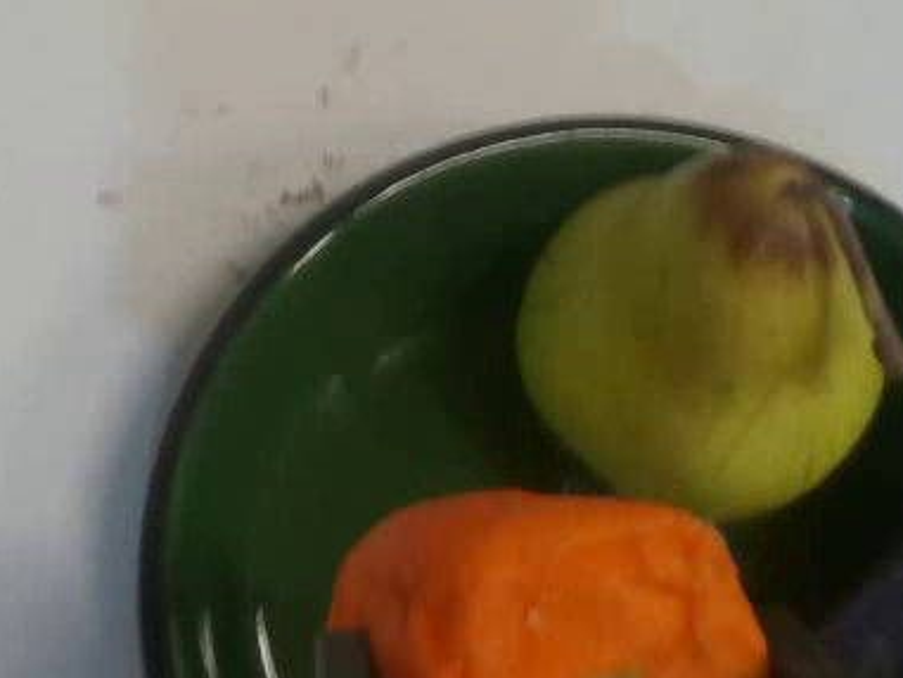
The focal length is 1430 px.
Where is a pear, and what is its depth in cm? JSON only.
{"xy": [697, 335], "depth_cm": 28.0}
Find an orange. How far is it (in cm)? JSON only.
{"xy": [560, 676], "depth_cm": 16.1}
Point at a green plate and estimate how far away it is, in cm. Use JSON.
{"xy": [271, 499], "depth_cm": 32.7}
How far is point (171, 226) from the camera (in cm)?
34.6
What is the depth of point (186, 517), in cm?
30.7
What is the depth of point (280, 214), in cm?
35.0
